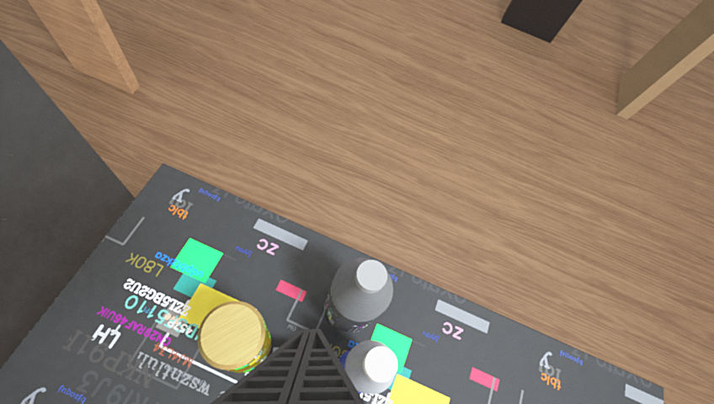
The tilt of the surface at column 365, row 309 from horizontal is 60°.
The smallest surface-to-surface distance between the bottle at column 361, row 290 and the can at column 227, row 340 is 0.076 meters.
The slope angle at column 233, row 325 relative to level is 0°.
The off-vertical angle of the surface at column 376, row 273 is 90°.
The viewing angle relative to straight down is 27°.
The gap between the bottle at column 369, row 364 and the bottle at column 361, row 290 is 0.020 meters.
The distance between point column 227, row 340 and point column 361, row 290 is 0.141 meters.
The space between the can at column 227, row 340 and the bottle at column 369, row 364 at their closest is 0.087 meters.
